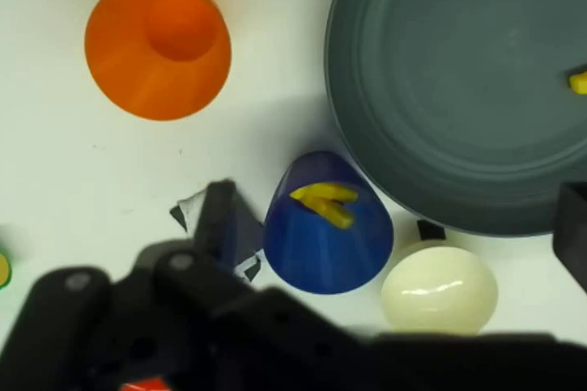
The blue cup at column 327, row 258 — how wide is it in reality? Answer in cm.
8.0 centimetres
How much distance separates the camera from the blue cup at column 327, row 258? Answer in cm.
37.4 centimetres
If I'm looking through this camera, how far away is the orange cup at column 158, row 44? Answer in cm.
39.1 centimetres
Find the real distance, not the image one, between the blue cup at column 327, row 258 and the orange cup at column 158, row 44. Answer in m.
0.177 metres
